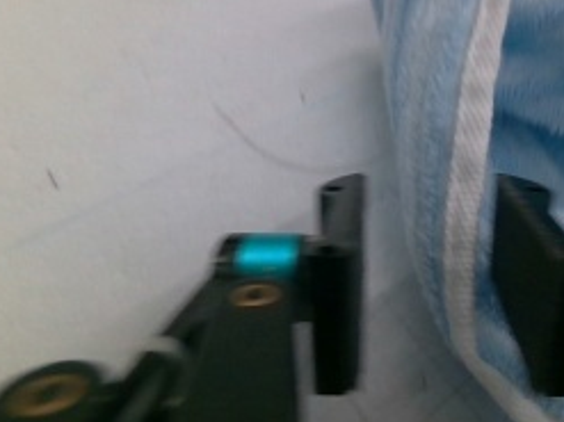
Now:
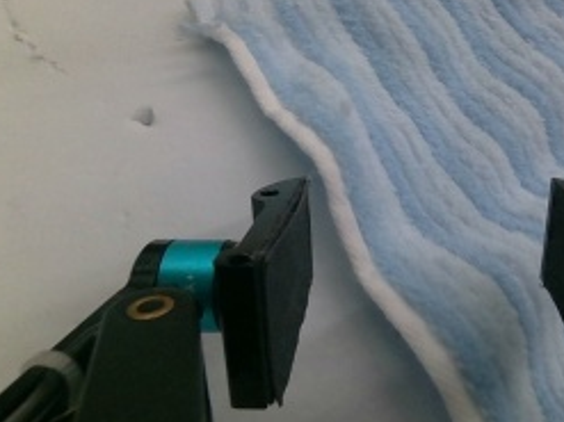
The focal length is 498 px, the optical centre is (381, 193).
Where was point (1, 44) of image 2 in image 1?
out of view
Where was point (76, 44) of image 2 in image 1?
out of view
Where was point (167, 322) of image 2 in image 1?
on the gripper
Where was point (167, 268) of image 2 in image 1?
on the gripper
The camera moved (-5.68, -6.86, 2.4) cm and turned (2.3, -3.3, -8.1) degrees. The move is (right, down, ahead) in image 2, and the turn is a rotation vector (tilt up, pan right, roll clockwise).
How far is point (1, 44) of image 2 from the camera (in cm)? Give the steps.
Match in image 1: out of view, so can't triangulate
Depth by eye ≈ 13.6 cm
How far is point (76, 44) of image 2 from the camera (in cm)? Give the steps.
Match in image 1: out of view, so can't triangulate
Depth by eye ≈ 14.2 cm
